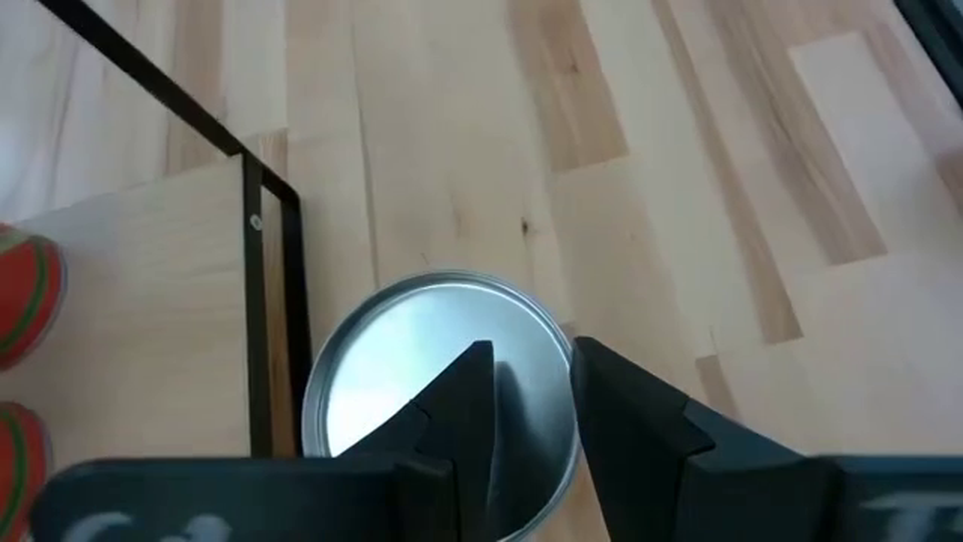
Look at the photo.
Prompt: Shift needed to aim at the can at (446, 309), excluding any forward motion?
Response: 2.0 centimetres left, 0.5 centimetres up

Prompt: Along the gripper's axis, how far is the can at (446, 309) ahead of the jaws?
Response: 1.7 centimetres

